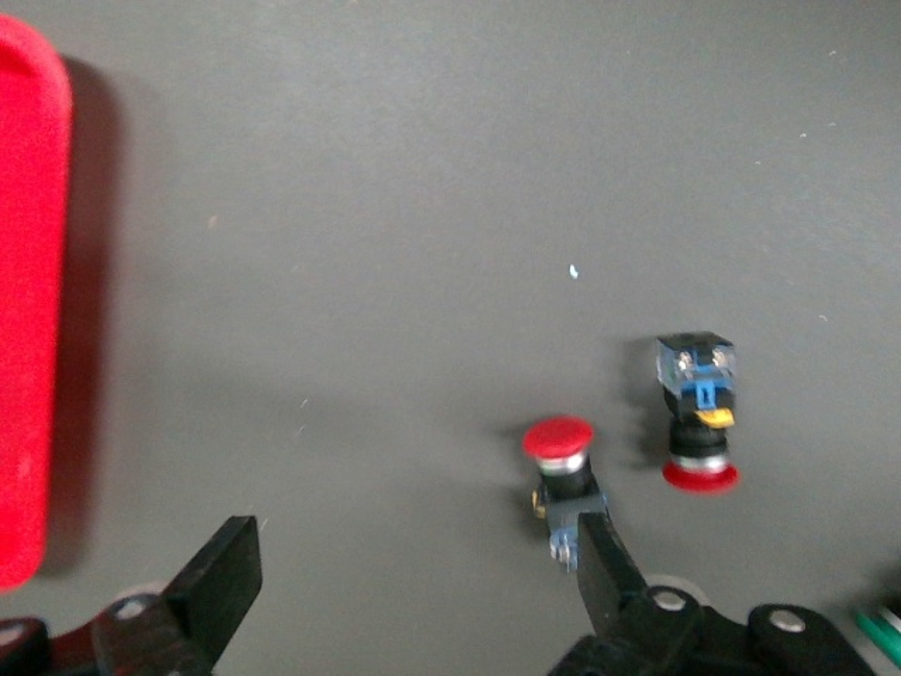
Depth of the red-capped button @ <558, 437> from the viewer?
29.9 centimetres
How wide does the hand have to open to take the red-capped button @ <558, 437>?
3.9 centimetres
